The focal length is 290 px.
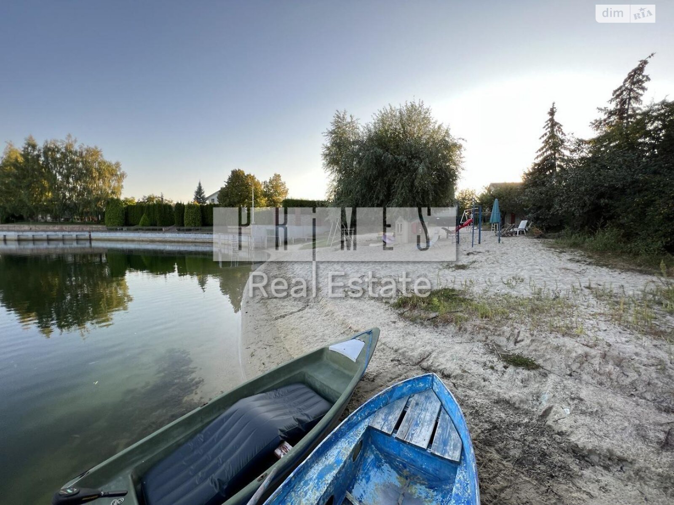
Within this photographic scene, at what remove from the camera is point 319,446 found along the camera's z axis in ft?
7.24

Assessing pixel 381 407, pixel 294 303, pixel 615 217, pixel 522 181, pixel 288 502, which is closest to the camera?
pixel 288 502

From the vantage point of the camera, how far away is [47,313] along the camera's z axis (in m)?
9.20

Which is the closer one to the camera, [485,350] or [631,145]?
[485,350]

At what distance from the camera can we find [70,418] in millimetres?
4445

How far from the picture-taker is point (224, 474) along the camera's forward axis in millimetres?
2297

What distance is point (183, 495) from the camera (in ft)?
7.27

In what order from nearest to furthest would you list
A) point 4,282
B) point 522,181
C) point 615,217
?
point 615,217 → point 4,282 → point 522,181

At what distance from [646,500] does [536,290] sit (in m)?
5.11

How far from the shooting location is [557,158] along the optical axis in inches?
878

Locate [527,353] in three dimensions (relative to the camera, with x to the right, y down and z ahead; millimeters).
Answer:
(3001, 1595, 4590)

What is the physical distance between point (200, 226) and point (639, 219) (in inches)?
1479

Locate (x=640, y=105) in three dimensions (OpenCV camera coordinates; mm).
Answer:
(18947, -9178, 18172)

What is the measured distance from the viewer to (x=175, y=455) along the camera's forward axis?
8.34 ft

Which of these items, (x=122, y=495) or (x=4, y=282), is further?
(x=4, y=282)

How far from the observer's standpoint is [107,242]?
1399 inches

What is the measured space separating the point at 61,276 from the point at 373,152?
1750 centimetres

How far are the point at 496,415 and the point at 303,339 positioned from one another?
400 centimetres

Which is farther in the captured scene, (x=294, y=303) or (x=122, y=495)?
(x=294, y=303)

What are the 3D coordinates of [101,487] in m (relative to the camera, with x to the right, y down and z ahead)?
(-1.75, 1.75, 2.17)

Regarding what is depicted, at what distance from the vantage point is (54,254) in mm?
23797

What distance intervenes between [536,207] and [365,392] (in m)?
18.5

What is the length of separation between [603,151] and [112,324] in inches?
783
